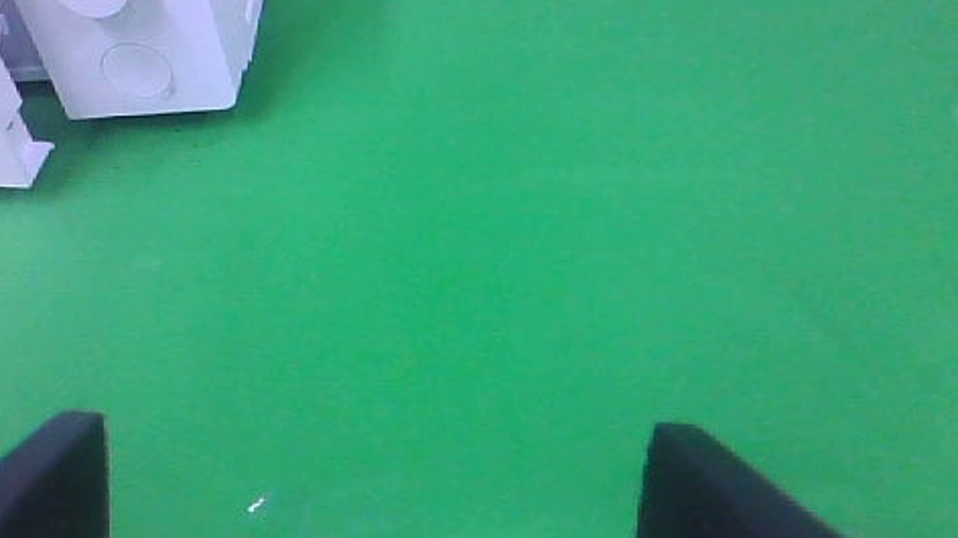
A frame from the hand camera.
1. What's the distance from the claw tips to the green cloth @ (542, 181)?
38.5cm, roughly.
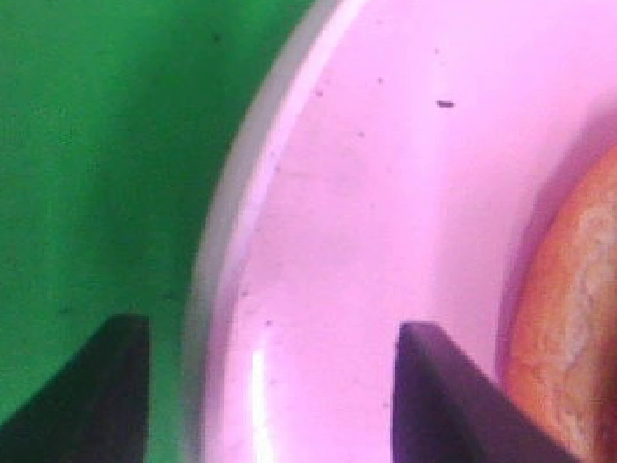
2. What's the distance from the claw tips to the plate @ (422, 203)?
5.1cm, roughly.
